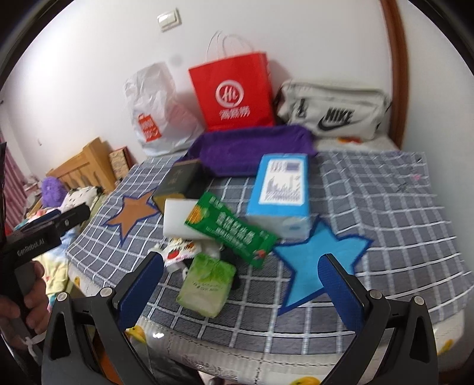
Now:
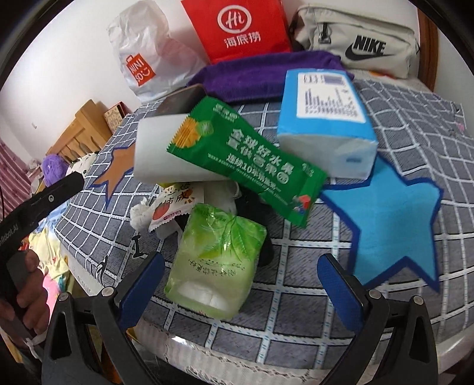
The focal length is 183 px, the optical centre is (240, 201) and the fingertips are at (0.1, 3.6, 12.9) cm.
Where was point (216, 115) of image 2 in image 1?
[210, 206]
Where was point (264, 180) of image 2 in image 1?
[236, 242]
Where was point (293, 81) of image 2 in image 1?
[264, 168]
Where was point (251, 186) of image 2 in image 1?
[228, 245]
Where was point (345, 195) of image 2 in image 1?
[289, 250]
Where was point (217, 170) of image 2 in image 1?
[210, 235]
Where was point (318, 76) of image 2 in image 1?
[283, 164]
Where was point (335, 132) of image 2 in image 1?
[280, 213]
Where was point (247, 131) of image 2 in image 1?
[228, 213]
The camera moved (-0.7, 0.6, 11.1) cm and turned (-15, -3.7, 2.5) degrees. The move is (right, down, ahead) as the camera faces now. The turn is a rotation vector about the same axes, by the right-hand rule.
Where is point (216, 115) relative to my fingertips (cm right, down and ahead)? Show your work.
In image 1: (210, 206)
Lens distortion: too large to triangulate
Estimated depth ≈ 11.8 cm
Right of the camera ≈ -1.7 cm
Down from the camera ≈ -6.0 cm
From the fingertips = (right, down, depth) − fingertips = (-1.7, -6.0, 11.8) − (0.1, 3.6, 12.9) = (-1.8, -9.6, -1.1) cm
If I closed now, would that point be between the fingertips? no
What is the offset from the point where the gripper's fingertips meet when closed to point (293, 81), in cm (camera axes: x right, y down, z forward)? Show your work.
In image 1: (264, 168)
Lens distortion: too large to triangulate
Estimated depth ≈ 18.1 cm
Right of the camera ≈ 6.5 cm
Down from the camera ≈ -14.6 cm
From the fingertips = (right, down, depth) − fingertips = (6.5, -14.6, 18.1) − (0.1, 3.6, 12.9) = (6.4, -18.2, 5.2) cm
If I closed now, would that point be between the fingertips? no
